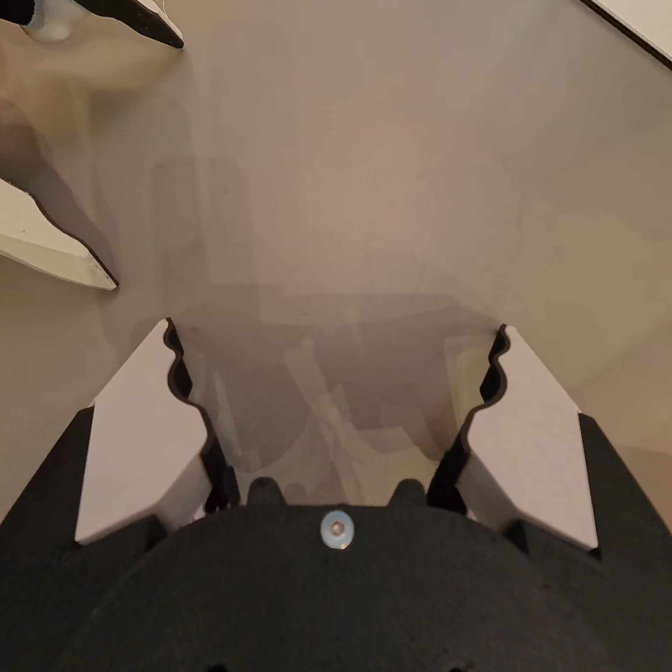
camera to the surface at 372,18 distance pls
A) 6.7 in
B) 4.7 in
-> A
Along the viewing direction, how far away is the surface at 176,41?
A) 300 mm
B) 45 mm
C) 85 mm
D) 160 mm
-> D
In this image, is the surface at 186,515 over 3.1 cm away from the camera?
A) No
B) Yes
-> B
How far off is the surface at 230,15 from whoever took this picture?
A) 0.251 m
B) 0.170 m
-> B
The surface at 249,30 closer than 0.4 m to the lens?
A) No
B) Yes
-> B
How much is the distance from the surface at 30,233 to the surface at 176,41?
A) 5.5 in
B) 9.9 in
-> A
